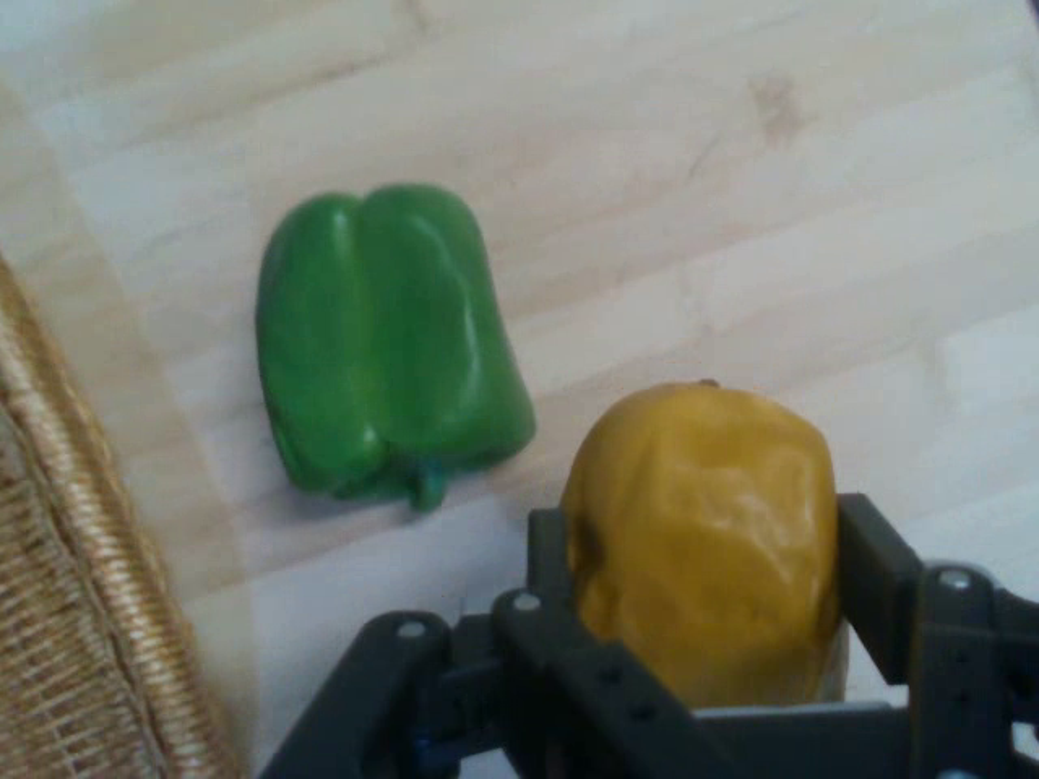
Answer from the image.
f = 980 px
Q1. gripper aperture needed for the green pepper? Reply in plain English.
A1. Side to side, the width of the green pepper is about 62 mm.

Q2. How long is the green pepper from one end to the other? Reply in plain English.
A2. The actual length of the green pepper is close to 89 mm.

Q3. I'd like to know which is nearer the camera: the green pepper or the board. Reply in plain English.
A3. Checking the green pepper against the board, the one with less depth is the green pepper.

